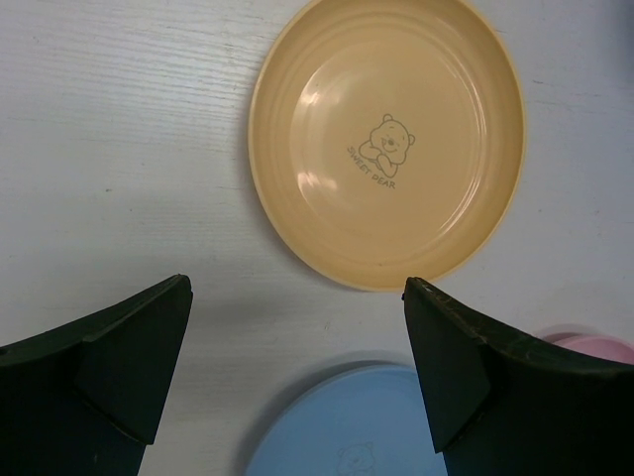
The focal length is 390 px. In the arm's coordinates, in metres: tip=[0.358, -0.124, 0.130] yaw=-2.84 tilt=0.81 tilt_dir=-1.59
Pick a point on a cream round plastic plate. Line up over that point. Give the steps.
Cream round plastic plate: at (386, 121)
Where the gripper would land: (247, 244)
Offset right in the image ≈ 0.097 m
Offset up in the image ≈ 0.084 m
Image right, in the arm's axes = (cos(yaw), sin(yaw)) = (cos(-2.84), sin(-2.84)) = (-0.955, -0.297)
Image up, in the arm's axes = (-sin(yaw), cos(yaw)) = (0.297, -0.955)
Move = offset right · image right + offset up · image up = 0.097 · (-0.955, -0.297) + 0.084 · (0.297, -0.955) = (-0.068, -0.109) m
Goal = tip + move = (0.358, -0.124) + (-0.068, -0.109) = (0.290, -0.233) m
Distance to move = √((-0.068)² + (-0.109)²) = 0.128 m
Lined up before moving (within 0.02 m)? 0.128 ≥ 0.02, so no
